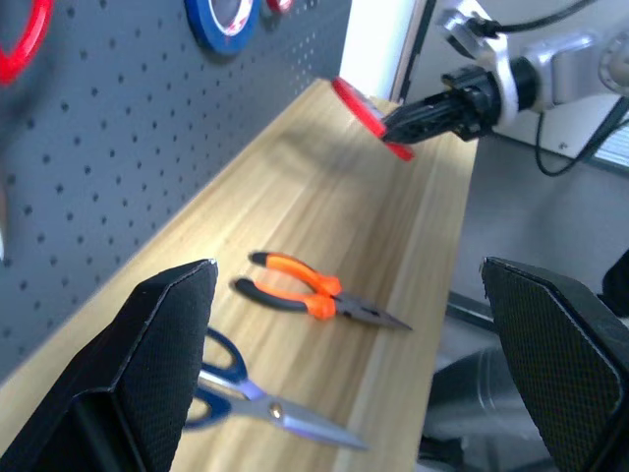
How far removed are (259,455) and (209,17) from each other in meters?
0.33

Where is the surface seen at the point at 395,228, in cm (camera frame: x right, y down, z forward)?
(8.9, -1.0, 41.7)

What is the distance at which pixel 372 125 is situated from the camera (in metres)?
0.40

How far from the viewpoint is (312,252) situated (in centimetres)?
38.0

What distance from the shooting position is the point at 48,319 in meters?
0.29

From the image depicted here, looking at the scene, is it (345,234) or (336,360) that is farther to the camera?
(345,234)

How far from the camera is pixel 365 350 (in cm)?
31.4

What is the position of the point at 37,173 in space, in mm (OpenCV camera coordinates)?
(-172, -40, 238)

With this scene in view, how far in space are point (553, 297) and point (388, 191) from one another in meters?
0.40

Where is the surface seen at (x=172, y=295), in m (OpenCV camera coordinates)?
(-0.028, 0.011, 0.077)

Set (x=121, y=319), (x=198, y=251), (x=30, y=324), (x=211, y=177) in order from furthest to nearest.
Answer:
(x=211, y=177) → (x=198, y=251) → (x=30, y=324) → (x=121, y=319)

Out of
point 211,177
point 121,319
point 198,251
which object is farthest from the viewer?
point 211,177

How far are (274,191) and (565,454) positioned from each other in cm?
38.9

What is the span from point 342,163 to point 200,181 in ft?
0.58

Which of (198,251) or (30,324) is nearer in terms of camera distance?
(30,324)

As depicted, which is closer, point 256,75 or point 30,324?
point 30,324

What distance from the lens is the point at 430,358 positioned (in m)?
0.32

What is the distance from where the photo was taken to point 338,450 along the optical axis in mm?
260

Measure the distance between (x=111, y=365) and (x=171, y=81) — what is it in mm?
310

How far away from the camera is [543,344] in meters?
0.07

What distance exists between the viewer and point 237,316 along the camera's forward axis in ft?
1.06

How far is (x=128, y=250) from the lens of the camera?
345mm

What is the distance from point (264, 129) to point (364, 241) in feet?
0.75
